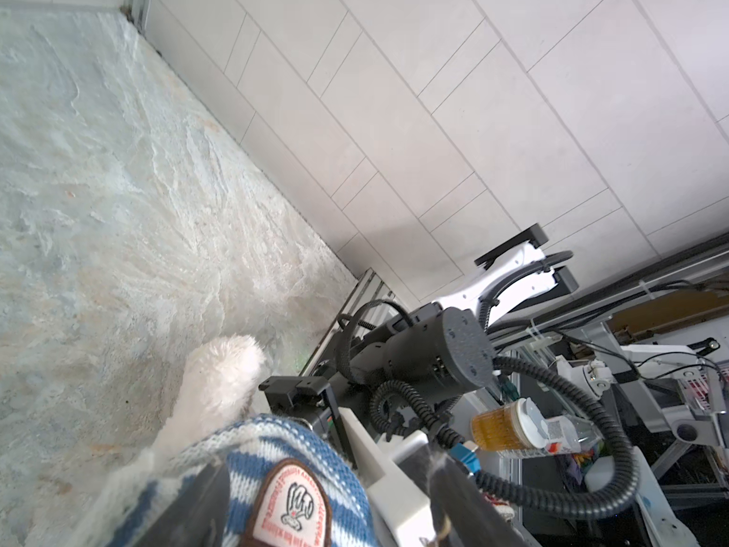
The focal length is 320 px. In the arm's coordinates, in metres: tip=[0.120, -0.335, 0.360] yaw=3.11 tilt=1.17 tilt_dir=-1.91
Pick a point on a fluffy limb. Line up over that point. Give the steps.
Fluffy limb: at (224, 377)
Where the gripper would land: (127, 516)
Offset right in the picture ≈ 0.004 m
Offset up in the picture ≈ 0.068 m
Picture right, in the arm's axes = (cos(yaw), sin(yaw)) = (cos(3.11), sin(3.11)) = (-1.000, 0.032)
Picture up, in the arm's axes = (-sin(yaw), cos(yaw)) = (-0.032, -1.000)
Move = offset right * picture right + offset up * picture up = 0.004 * (-1.000, 0.032) + 0.068 * (-0.032, -1.000) = (-0.006, -0.068) m
Target = tip + move = (0.120, -0.335) + (-0.006, -0.068) = (0.114, -0.403) m
Length of the move = sqrt((-0.006)^2 + (-0.068)^2) = 0.068 m
Lined up before moving (within 0.02 m)? 0.068 >= 0.02, so no
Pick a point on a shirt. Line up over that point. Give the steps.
Shirt: at (283, 441)
Where the gripper would land: (127, 516)
Offset right in the picture ≈ 0.006 m
Offset up in the picture ≈ 0.016 m
Picture right, in the arm's axes = (cos(yaw), sin(yaw)) = (cos(3.11), sin(3.11)) = (-1.000, 0.032)
Picture up, in the arm's axes = (-sin(yaw), cos(yaw)) = (-0.032, -1.000)
Move = offset right * picture right + offset up * picture up = 0.006 * (-1.000, 0.032) + 0.016 * (-0.032, -1.000) = (-0.007, -0.016) m
Target = tip + move = (0.120, -0.335) + (-0.007, -0.016) = (0.113, -0.351) m
Length of the move = sqrt((-0.007)^2 + (-0.016)^2) = 0.017 m
Lined up before moving (within 0.02 m)? 0.017 < 0.02, so yes
